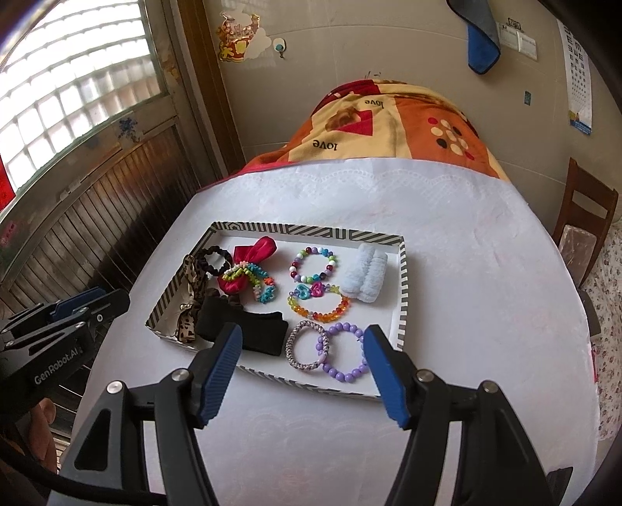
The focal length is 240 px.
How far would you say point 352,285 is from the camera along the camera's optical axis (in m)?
0.280

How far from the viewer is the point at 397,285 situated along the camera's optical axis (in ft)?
1.009

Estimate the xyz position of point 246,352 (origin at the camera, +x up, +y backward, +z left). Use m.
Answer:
(-0.106, -0.276, 0.066)

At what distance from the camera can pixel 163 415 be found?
54mm

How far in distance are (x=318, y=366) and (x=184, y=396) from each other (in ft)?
0.679

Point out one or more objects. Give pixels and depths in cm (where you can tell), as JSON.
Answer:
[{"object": "purple bead bracelet", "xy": [346, 356]}, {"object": "black folded fabric band", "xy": [253, 327]}, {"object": "wooden chair", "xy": [583, 218]}, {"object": "orange patterned blanket", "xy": [389, 125], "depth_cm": 44.7}, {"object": "pale blue fluffy scrunchie", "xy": [366, 278], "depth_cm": 28.2}, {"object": "white tablecloth", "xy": [467, 241], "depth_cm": 33.5}]

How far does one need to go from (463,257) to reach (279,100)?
69.1 cm

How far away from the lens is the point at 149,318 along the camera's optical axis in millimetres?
286

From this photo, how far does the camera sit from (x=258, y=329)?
265mm

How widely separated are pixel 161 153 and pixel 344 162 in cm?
47.6

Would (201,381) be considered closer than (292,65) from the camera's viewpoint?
Yes

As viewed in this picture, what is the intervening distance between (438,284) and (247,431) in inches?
12.18

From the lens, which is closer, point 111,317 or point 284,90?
point 111,317

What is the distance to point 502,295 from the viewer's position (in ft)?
0.856

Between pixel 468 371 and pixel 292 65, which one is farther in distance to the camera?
pixel 292 65

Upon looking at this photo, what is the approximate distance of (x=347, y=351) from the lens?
10.22 inches

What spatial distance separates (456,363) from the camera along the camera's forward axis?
0.724ft

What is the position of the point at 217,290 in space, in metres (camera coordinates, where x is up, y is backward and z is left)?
(-0.035, -0.321, 0.117)
